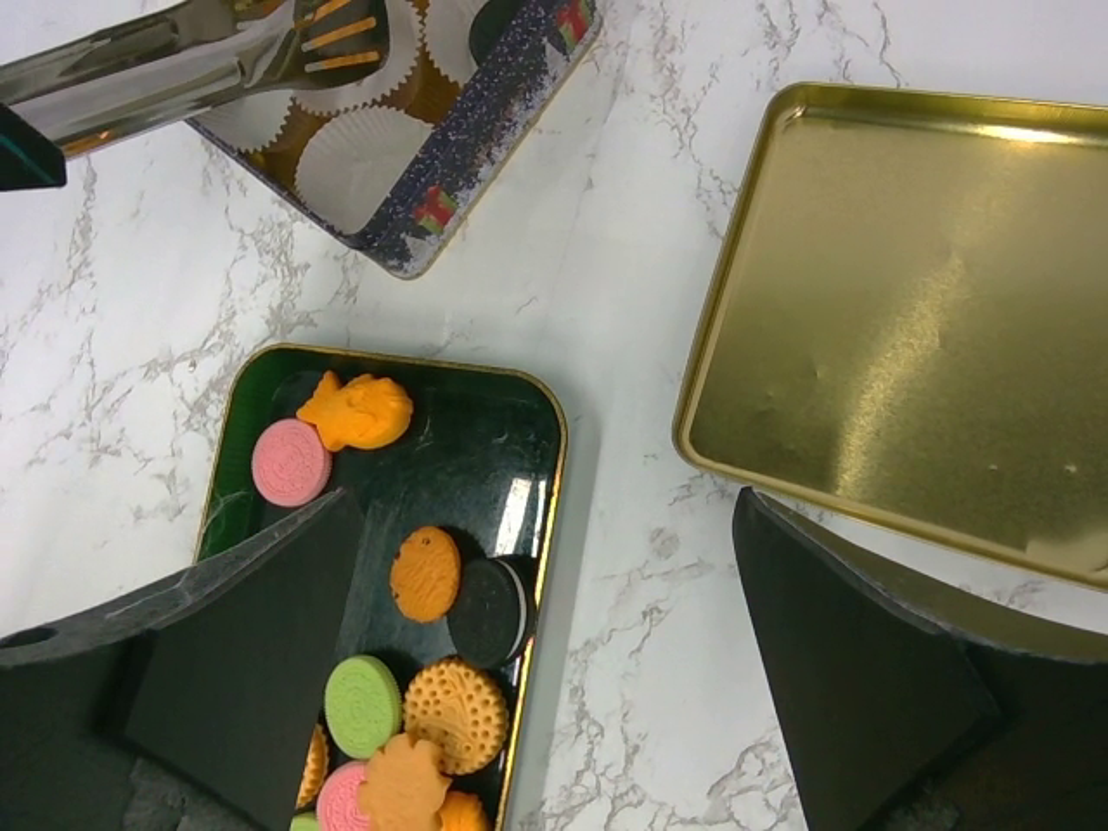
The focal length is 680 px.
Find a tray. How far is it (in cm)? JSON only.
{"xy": [897, 364], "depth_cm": 27.0}
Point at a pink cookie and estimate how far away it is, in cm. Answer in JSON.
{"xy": [289, 463], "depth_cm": 34.1}
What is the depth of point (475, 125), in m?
0.304
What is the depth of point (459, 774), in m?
0.297
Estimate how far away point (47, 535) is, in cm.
40.0
